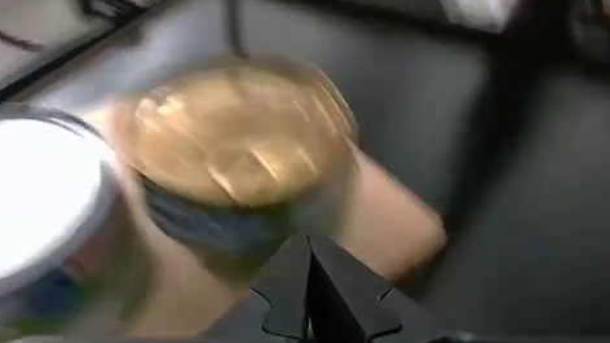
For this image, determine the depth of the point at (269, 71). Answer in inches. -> 7.3
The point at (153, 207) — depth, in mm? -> 143
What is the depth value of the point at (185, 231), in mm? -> 142
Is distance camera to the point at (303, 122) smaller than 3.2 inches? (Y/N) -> N.
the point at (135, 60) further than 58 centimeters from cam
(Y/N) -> N.
